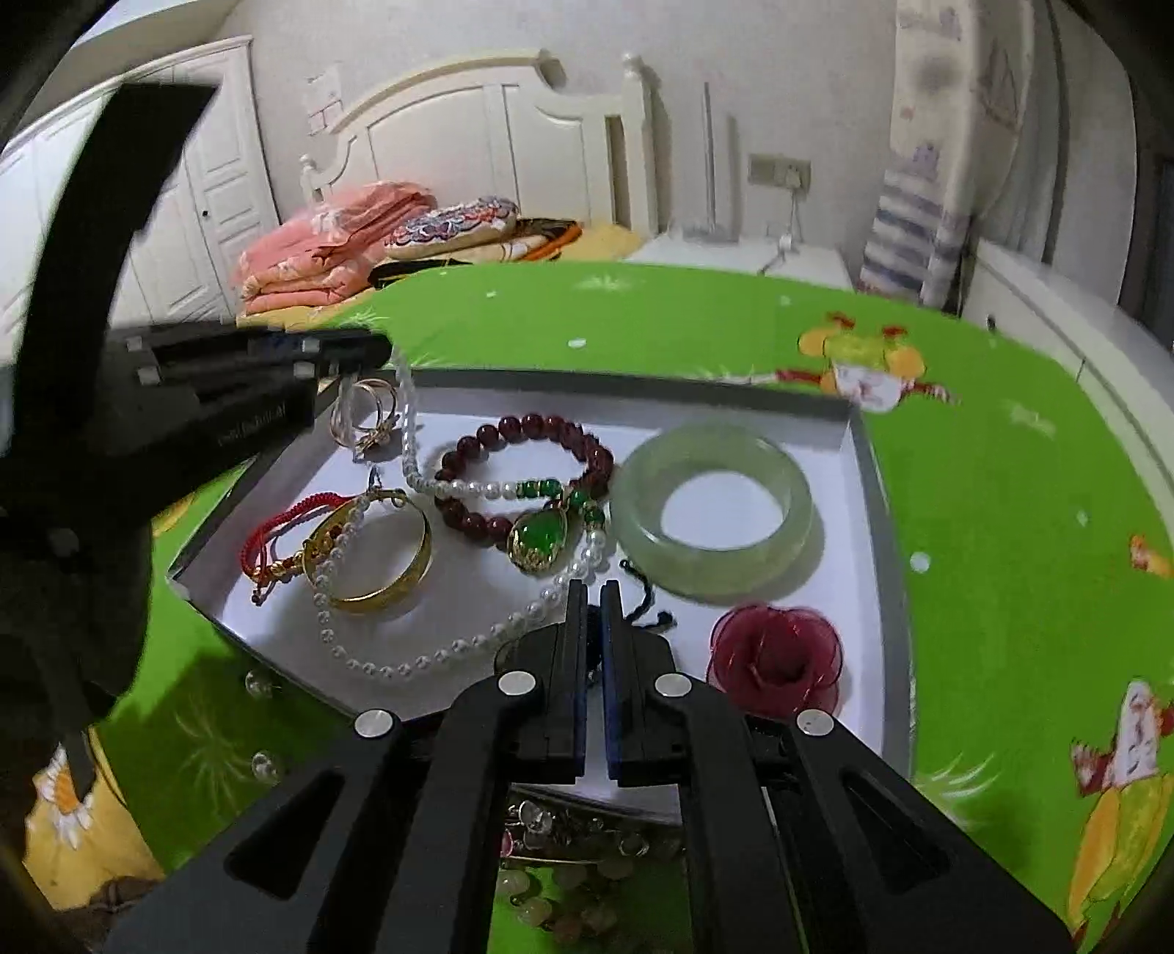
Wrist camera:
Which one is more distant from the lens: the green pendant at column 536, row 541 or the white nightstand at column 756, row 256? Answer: The more distant is the white nightstand.
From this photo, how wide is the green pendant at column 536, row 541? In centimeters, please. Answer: Around 2 centimeters across.
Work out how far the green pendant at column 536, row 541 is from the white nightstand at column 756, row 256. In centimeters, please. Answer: Around 103 centimeters, point to point.
